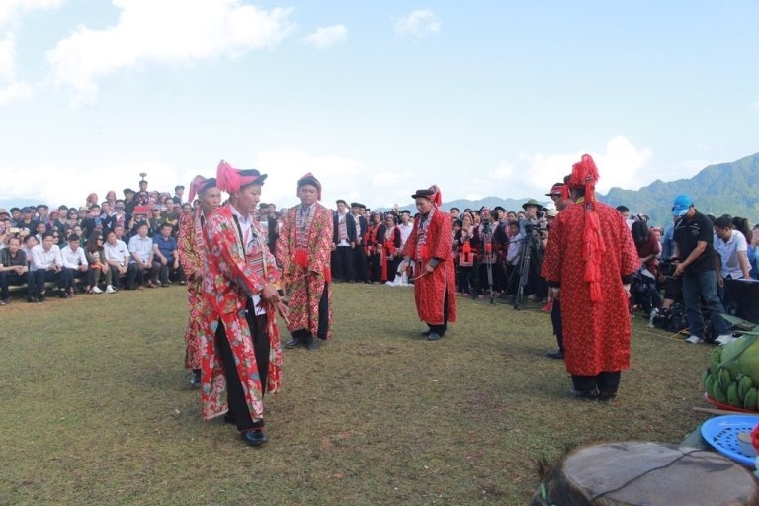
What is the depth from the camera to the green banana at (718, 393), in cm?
318.4
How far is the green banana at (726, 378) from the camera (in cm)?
314.6
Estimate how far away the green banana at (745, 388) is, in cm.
301.6
